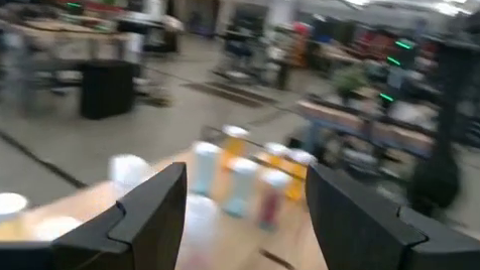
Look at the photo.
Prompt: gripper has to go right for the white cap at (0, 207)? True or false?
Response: false

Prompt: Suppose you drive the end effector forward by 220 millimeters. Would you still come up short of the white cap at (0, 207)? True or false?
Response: false

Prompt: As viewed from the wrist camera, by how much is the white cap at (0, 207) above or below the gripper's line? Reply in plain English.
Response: Roughly 79 millimeters down.

